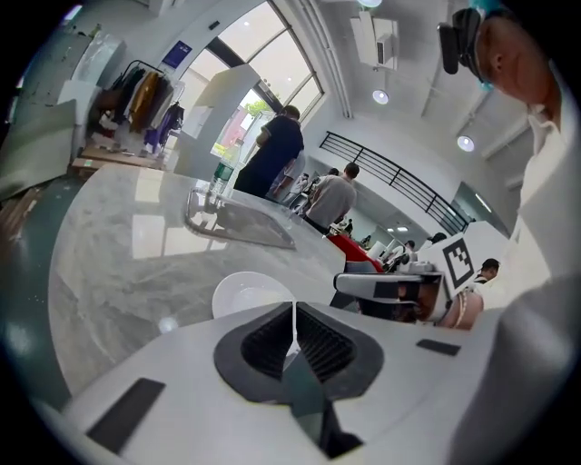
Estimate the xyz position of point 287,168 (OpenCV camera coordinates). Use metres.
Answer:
(-0.055, -0.704, 1.416)

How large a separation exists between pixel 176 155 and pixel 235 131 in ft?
7.783

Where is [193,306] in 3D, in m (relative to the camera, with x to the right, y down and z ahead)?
(-0.129, 0.097, 0.143)

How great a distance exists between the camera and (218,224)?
1.087 feet

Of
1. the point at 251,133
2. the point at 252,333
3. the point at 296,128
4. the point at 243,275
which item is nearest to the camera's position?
the point at 252,333

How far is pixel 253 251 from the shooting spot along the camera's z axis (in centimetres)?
33.7

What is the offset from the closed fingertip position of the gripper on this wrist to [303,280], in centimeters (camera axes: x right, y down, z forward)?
(2.3, 7.7, 24.9)

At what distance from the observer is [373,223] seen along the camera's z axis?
19.195ft

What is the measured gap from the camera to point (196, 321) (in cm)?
13.0

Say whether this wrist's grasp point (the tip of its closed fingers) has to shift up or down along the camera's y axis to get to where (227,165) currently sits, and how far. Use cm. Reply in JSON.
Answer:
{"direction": "up", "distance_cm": 30.3}

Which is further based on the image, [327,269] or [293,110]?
[293,110]

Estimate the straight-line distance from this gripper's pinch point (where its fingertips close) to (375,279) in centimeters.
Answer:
9.9

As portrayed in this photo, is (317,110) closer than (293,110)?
No

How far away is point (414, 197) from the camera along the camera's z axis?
138.07 inches

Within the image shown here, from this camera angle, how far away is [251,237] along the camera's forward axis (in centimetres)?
38.3

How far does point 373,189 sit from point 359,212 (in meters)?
2.535

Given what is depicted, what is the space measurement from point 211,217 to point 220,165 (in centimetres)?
24.2

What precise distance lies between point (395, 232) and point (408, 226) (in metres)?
1.234

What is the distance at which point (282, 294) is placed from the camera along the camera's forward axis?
255 mm

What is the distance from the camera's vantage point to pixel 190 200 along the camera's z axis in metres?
0.336

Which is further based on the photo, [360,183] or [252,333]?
[360,183]

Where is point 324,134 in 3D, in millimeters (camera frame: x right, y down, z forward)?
(1280, -3890, 4677)

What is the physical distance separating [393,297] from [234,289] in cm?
22.4

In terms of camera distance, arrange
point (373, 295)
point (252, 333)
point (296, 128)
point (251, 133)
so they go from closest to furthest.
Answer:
point (252, 333), point (373, 295), point (296, 128), point (251, 133)

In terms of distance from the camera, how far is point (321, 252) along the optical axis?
2.163 ft

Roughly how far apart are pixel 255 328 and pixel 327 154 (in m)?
5.674

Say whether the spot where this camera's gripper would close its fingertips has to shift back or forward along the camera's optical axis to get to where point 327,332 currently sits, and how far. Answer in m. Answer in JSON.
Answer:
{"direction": "back", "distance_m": 0.043}
